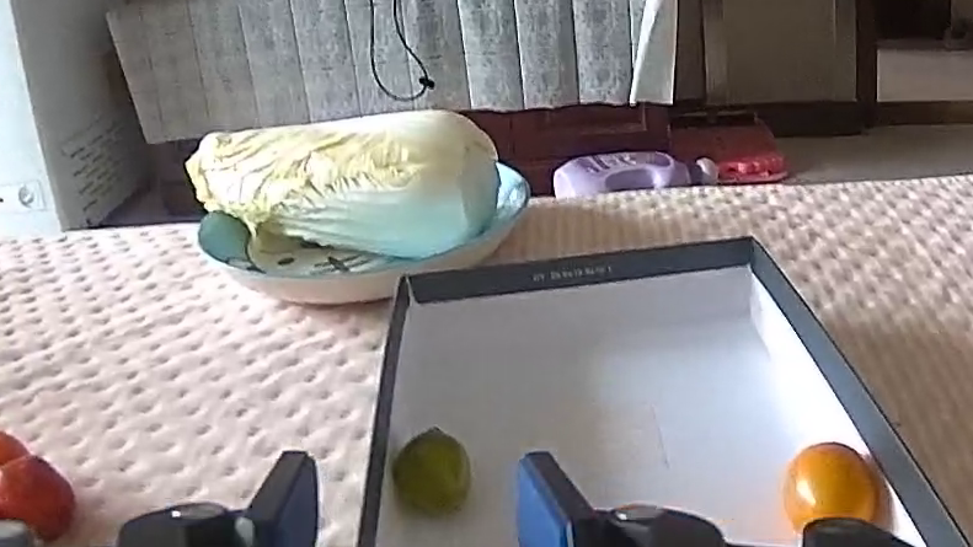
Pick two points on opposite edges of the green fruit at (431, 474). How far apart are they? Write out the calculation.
Physical size ≈ 3.3 cm
Edges: (431, 428), (431, 518)
Size in the image = 518 - 428 = 90 px
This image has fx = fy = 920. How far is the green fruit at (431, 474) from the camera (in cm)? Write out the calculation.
Distance = focal length · physical size / size in the image = 920 · 3.3 / 90 = 33.7 cm
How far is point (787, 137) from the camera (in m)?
2.148
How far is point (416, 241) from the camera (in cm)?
52.0
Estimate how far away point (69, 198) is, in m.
1.940
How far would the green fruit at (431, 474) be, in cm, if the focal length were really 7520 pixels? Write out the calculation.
Distance = focal length · physical size / size in the image = 7520 · 3.3 / 90 = 275.7 cm
